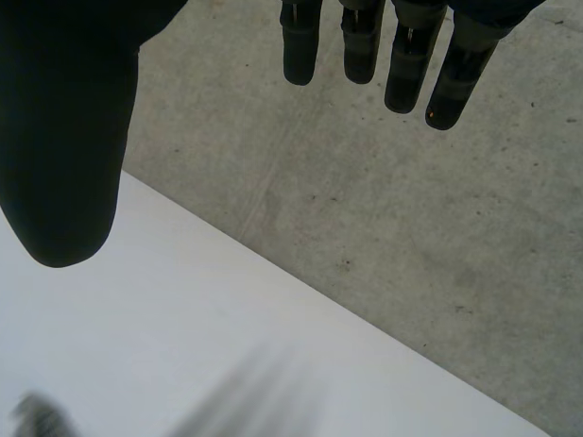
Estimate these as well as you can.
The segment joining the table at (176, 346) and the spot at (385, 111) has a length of 49.9 cm.
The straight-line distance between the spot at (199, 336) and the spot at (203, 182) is 42.0 cm.
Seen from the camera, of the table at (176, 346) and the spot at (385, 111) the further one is the spot at (385, 111).
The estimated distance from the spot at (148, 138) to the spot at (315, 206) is 40.0 cm.
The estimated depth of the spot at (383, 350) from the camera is 60.2 cm.
